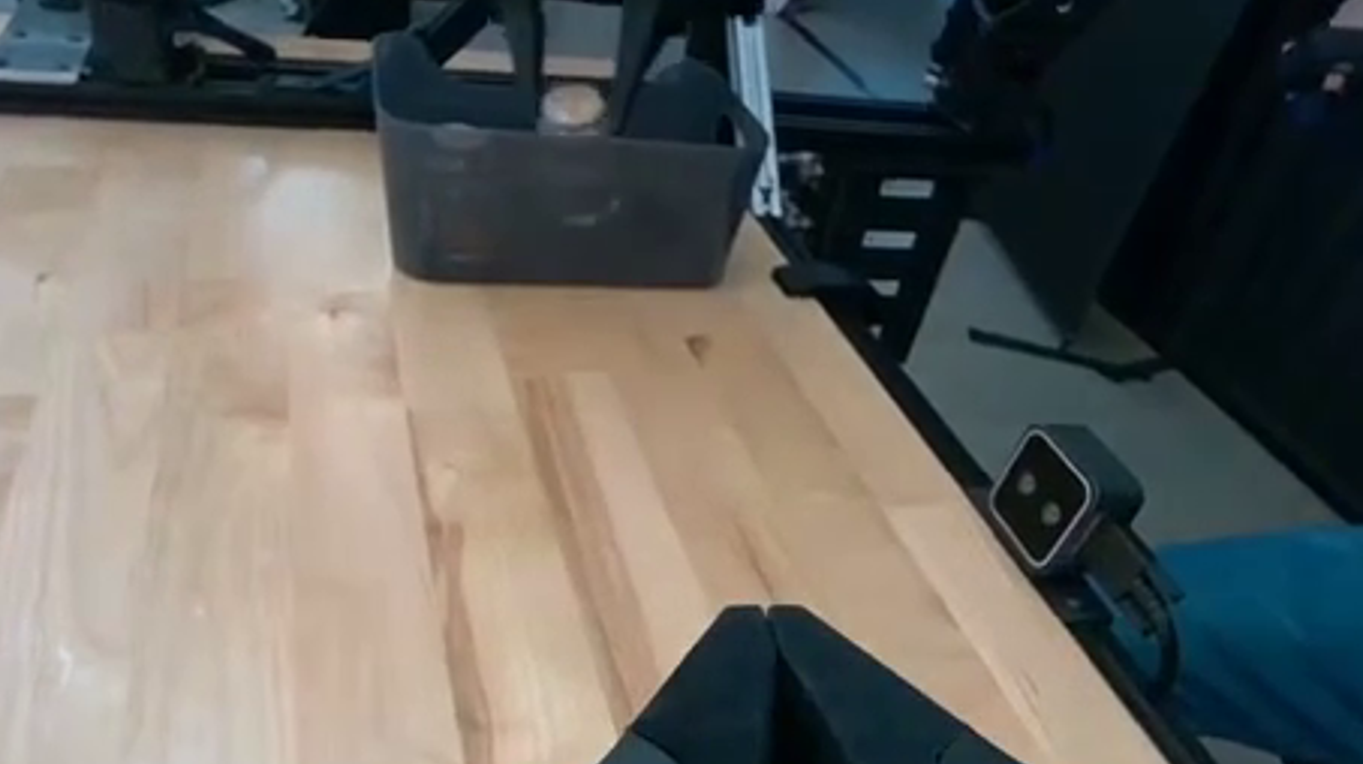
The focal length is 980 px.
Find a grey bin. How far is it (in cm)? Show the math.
Location: (531, 209)
Edges: (383, 153), (751, 189)
Size in the image = √((751 - 383)² + (189 - 153)²) = 370 px
Physical size ≈ 18.4 cm
Distance from the camera = focal length · physical size / size in the image = 980 · 18.4 / 370 = 48.7 cm
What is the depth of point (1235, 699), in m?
0.779
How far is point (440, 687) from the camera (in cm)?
30.5
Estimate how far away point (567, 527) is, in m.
0.371
